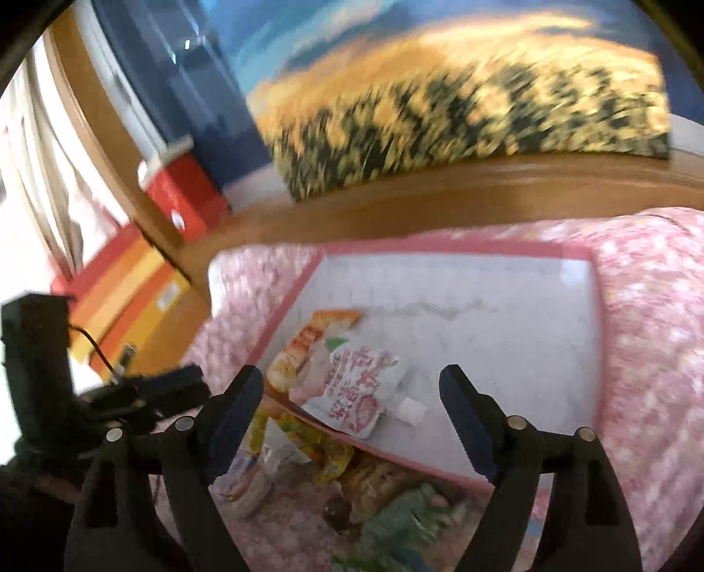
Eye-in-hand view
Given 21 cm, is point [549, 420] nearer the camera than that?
yep
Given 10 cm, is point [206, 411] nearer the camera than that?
yep
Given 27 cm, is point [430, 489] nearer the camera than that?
yep
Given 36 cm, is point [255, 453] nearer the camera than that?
yep
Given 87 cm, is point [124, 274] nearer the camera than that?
yep
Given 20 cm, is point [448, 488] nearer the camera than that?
yep
